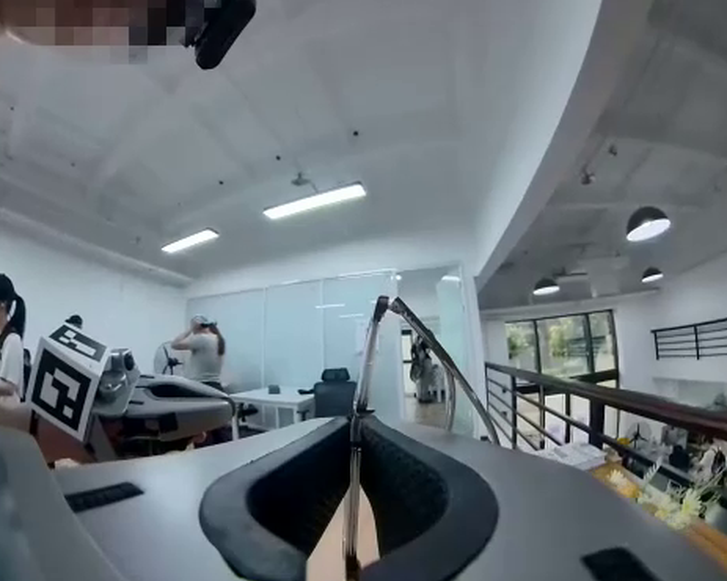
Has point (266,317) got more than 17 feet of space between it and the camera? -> nope
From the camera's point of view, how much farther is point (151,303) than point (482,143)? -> ~5.8 feet
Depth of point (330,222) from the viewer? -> ~12.1 feet
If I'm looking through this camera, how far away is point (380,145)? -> ~8.6 feet
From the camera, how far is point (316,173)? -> ~10.0 feet
